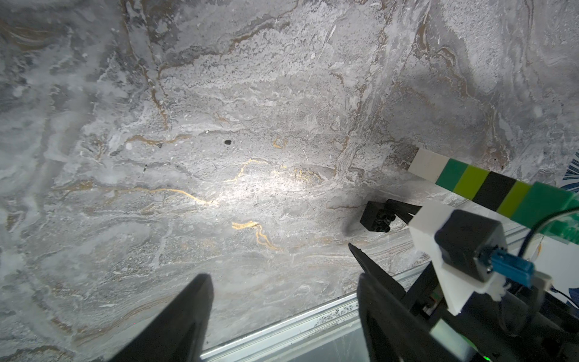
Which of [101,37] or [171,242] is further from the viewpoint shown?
[171,242]

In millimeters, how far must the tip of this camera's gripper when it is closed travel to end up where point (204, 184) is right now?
126

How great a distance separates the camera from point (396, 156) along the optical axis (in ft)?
0.83

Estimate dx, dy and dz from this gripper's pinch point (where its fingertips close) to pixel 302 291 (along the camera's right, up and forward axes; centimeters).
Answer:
(2.3, -10.7, 19.2)

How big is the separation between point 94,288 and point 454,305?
331mm

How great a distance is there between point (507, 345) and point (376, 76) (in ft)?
0.85

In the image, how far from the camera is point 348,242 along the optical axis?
283 millimetres

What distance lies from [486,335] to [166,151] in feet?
1.07

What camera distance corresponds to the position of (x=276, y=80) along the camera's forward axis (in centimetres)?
17.7

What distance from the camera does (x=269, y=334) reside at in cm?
29.5

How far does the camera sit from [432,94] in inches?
9.39

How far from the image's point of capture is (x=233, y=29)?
15.4cm

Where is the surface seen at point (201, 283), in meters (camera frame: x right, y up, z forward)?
(-0.036, -0.045, 0.087)

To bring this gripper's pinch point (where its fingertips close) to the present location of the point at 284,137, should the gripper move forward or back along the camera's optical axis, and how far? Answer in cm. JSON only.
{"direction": "forward", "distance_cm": 10.2}

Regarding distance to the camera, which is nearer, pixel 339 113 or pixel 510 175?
pixel 339 113

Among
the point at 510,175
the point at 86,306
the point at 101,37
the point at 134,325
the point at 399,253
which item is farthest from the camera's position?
the point at 510,175

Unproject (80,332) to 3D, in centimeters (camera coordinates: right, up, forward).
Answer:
(-20.2, -14.7, 19.9)

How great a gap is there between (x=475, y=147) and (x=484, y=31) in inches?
5.72

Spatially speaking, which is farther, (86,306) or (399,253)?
(399,253)

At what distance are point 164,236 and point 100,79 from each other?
0.424ft

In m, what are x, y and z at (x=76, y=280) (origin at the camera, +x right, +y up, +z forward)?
(-0.187, -0.090, 0.181)

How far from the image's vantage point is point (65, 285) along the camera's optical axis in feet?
0.59

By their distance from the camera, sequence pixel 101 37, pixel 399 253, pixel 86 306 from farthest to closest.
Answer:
pixel 399 253 → pixel 86 306 → pixel 101 37

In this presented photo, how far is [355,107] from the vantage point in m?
0.21

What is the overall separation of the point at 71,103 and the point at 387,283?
326mm

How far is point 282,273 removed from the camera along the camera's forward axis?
26.2 centimetres

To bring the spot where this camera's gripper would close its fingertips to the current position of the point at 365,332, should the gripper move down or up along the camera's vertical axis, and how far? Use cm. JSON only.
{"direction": "down", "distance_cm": 1.7}
